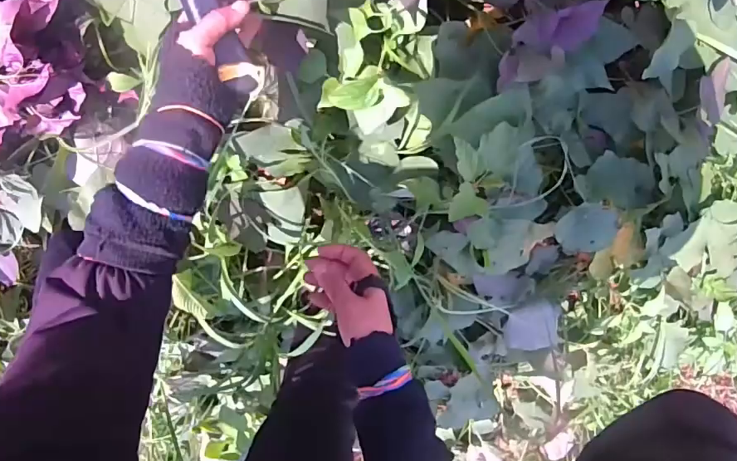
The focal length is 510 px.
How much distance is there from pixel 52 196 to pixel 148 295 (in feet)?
1.208

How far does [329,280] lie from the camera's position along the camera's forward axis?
0.465 m

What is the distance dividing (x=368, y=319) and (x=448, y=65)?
0.274 metres

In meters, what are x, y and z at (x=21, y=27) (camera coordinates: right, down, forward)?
(-0.350, -0.211, 0.403)

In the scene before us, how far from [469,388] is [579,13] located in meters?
0.676

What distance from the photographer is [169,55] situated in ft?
1.147

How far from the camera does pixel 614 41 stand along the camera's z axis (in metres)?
0.522

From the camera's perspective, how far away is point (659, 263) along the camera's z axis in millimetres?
693

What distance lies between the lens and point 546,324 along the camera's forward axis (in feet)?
2.364

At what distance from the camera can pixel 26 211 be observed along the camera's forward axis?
57.9 cm

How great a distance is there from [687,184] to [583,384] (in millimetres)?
439

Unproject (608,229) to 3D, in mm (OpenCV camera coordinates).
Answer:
(327, -1, 642)

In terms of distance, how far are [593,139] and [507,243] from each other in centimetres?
19.5

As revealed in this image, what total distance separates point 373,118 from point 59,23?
384 mm

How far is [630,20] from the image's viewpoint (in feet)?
1.714

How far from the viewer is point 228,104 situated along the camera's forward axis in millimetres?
389

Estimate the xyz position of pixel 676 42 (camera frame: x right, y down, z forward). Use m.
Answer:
(0.371, -0.220, 0.497)

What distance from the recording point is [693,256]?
70.6cm
